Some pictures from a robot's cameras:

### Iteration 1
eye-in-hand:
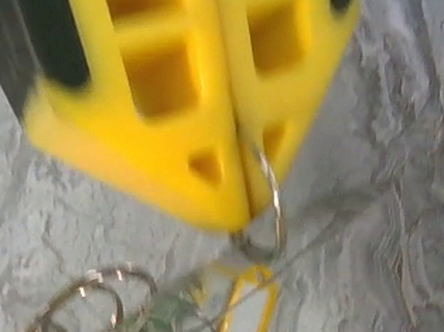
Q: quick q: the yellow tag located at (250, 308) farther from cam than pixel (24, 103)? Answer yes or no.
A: Yes
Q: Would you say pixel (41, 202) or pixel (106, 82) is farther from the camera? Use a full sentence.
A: Of pixel (41, 202) and pixel (106, 82), the one farther from the camera is pixel (41, 202).
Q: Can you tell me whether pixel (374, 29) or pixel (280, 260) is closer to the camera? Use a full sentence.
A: In this photo, of pixel (374, 29) and pixel (280, 260), the one closer to the camera is pixel (280, 260).

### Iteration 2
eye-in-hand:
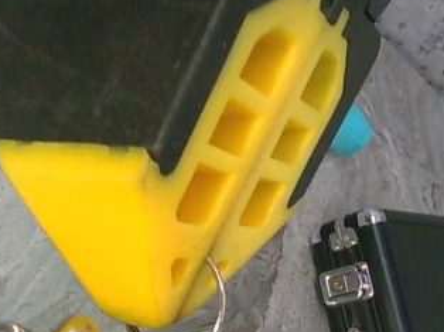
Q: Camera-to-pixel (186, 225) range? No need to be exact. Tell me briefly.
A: The camera is separated from pixel (186, 225) by 89 millimeters.

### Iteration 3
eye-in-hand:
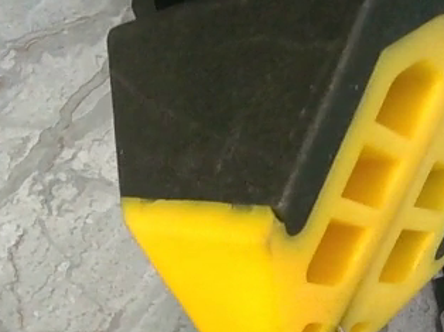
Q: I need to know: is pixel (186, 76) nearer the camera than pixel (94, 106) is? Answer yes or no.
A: Yes
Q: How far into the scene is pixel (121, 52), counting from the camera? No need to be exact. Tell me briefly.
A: Pixel (121, 52) sits 100 millimeters from the camera.
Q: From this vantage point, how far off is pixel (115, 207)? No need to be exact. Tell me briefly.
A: Pixel (115, 207) appears at a camera distance of 293 millimeters.

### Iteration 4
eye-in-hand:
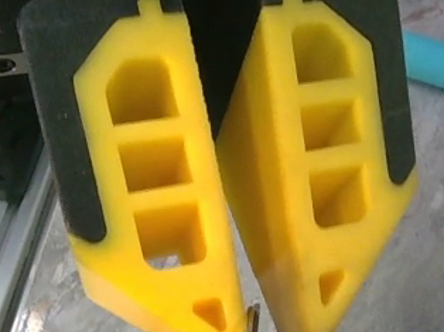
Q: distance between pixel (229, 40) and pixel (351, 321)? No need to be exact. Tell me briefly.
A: From pixel (229, 40) to pixel (351, 321) it is 242 millimeters.
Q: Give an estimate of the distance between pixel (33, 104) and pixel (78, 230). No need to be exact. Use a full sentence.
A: In the real scene, pixel (33, 104) and pixel (78, 230) are separated by 325 millimeters, point to point.
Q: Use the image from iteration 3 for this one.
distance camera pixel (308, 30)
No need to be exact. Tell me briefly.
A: From the lens, pixel (308, 30) is about 69 millimeters away.

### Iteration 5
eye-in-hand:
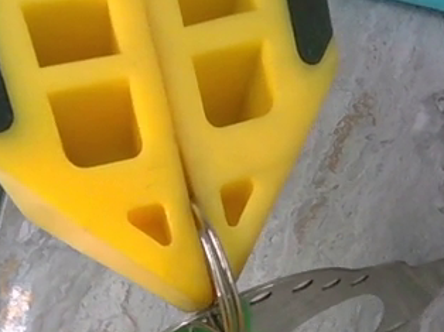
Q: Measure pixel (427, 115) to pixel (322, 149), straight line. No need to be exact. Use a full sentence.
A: Measured in 3D, the distance from pixel (427, 115) to pixel (322, 149) is 79 millimeters.
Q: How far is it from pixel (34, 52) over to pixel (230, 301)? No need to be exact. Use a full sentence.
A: The actual distance between pixel (34, 52) and pixel (230, 301) is close to 43 millimeters.
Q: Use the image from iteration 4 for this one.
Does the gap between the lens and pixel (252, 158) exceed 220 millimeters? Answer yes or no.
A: No
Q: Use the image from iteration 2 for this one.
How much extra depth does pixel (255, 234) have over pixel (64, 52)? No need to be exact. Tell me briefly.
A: The extra depth of pixel (255, 234) over pixel (64, 52) is 20 millimeters.

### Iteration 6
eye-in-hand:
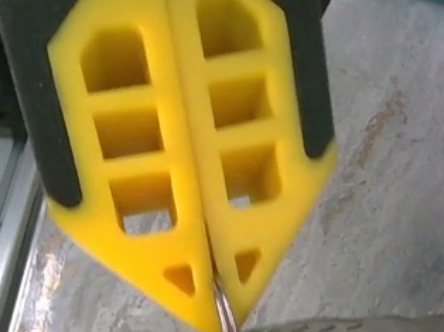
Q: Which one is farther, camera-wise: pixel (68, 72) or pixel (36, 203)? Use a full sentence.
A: As for pixel (68, 72) and pixel (36, 203), the farther away is pixel (36, 203).
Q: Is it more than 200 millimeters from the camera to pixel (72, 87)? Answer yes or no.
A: No
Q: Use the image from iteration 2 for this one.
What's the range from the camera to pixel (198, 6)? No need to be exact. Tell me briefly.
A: Measured from the camera, pixel (198, 6) is 75 millimeters away.
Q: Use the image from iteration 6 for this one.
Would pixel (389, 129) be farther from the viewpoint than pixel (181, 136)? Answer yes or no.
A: Yes
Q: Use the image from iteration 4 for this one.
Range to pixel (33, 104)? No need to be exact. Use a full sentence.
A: From where the picture was taken, pixel (33, 104) is about 387 millimeters away.
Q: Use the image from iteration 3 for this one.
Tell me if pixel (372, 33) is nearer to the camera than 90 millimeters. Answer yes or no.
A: Yes
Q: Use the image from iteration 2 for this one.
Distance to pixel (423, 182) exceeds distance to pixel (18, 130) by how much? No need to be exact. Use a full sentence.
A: The difference in camera distance, pixel (423, 182) minus pixel (18, 130), is 549 millimeters.
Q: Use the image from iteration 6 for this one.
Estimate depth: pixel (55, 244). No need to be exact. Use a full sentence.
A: As far as I can tell, pixel (55, 244) is 312 millimeters from the camera.
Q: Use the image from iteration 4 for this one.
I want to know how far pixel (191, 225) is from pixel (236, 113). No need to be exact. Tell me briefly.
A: As the crow flies, pixel (191, 225) to pixel (236, 113) is 33 millimeters.
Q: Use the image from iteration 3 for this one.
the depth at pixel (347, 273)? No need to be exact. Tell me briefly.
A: The picture puts pixel (347, 273) at a depth of 81 millimeters.
